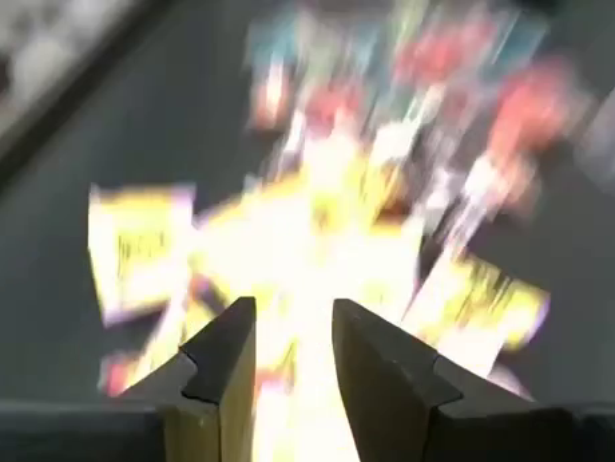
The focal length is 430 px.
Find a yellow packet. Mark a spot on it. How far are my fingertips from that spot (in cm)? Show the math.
Where the fingertips would meet: at (295, 320), depth ≈ 11.0 cm
Yellow packet: at (139, 218), depth ≈ 29.2 cm
Forward = object depth - fingertip depth = 29.2 - 11.0 = 18.2 cm
Right of the fingertips ≈ -8.8 cm
Down from the fingertips ≈ -3.7 cm
Distance = √(forward² + right² + down²) = √(18.2² + (-8.8)² + (-3.7)²) = 20.6 cm
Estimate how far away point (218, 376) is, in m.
0.066
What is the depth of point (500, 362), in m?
0.254
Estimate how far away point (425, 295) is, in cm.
26.2
